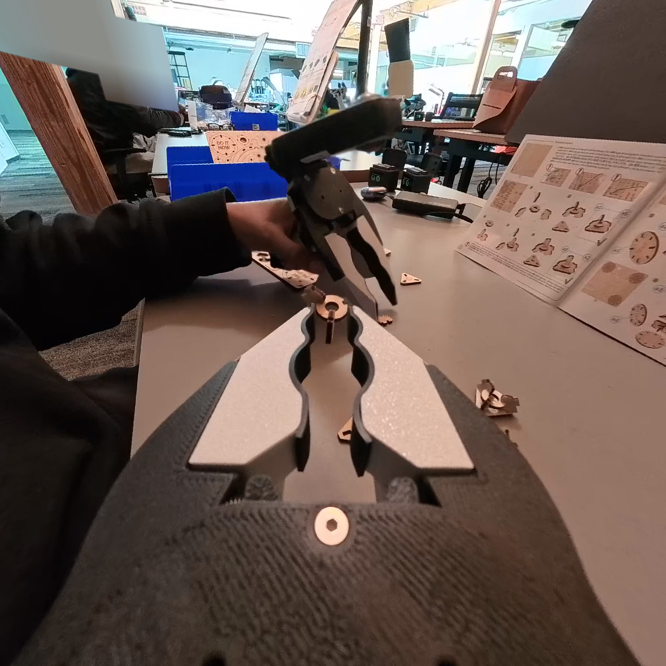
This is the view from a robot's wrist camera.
Q1. Between the spot at pixel <390, 48> and the spot at pixel <579, 13>, how much farther out is the latter?
A: 106.8 cm B: 61.4 cm C: 185.7 cm
A1. C

Q2. Could you check if the spot at pixel <341, 392> is closer to the camera than 15 cm?
A: No B: Yes
A2. A

Q3. How far is the spot at pixel <197, 149> from where the picture was taken?
A: 109.2 cm B: 212.8 cm C: 56.1 cm D: 414.5 cm
A3. C

Q4. Can you measure the spot at pixel <243, 283> to the spot at pixel <579, 13>?
A: 1376.9 cm B: 702.1 cm C: 2700.2 cm D: 5295.5 cm
A4. B

Q5. Distance between the spot at pixel <295, 289> and the spot at pixel <341, 392> please
A: 63.9 cm B: 16.6 cm C: 32.6 cm D: 125.3 cm
A5. B

